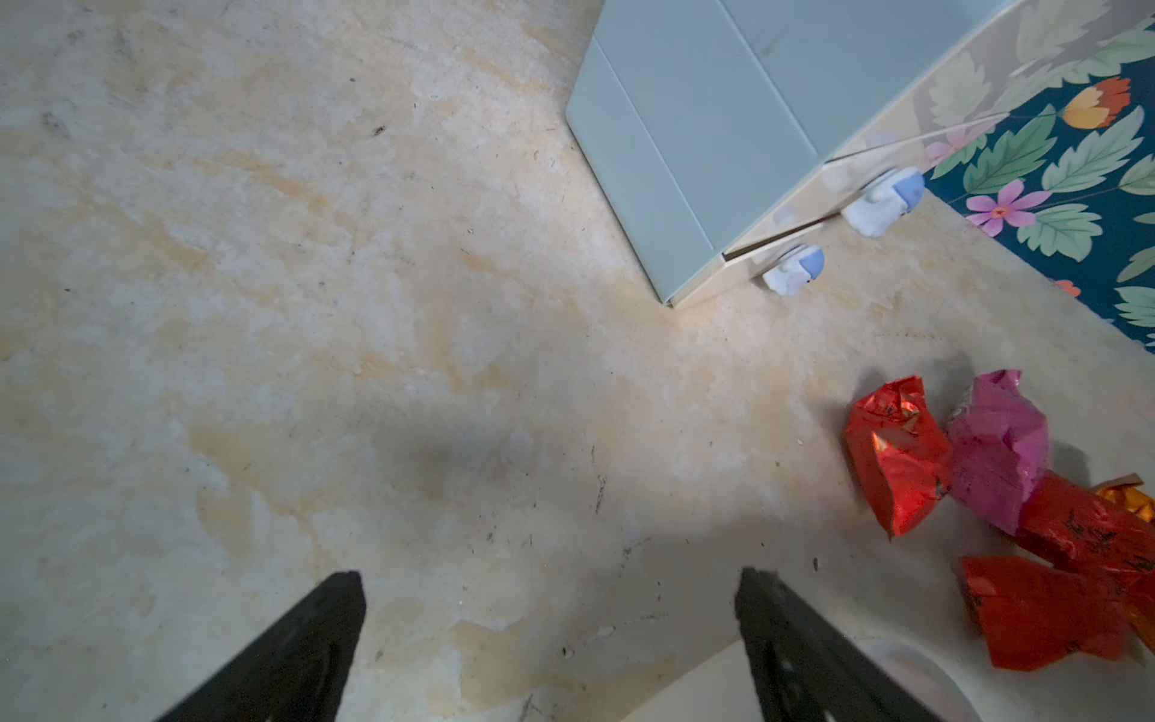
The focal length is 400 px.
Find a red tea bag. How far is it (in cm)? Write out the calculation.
Position in the image: (900, 447)
Endpoints: (873, 393), (926, 514)
Apparent span = sqrt((926 - 873)^2 + (514 - 393)^2) = 132 px
Physical span ≈ 7.0 cm
Distance = focal length * physical span / apparent span = 400 * 7.0 / 132 = 21.2 cm
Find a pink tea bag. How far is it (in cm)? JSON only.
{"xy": [996, 429], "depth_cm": 22.5}
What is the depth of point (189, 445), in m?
0.15
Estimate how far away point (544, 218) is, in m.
0.23
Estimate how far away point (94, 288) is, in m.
0.16
